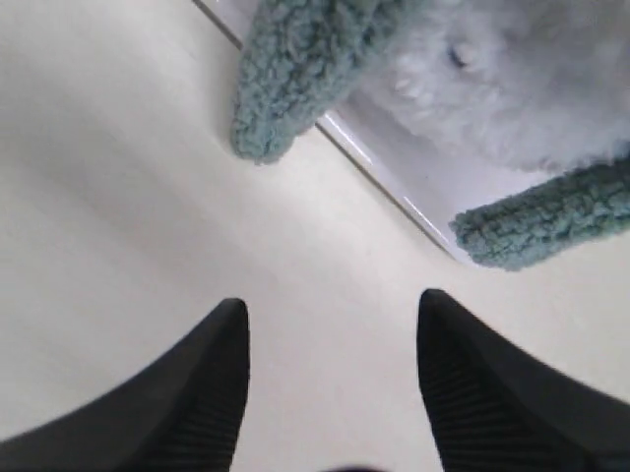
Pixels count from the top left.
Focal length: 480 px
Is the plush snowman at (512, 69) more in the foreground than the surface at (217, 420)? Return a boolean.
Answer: false
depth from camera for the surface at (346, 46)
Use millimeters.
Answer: 123 millimeters
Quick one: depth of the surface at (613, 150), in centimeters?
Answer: 14.8 centimeters
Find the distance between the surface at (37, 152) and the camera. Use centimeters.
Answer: 18.0 centimeters
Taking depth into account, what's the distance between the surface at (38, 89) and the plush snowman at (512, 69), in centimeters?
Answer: 15.7 centimeters
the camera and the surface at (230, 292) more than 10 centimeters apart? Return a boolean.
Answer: true
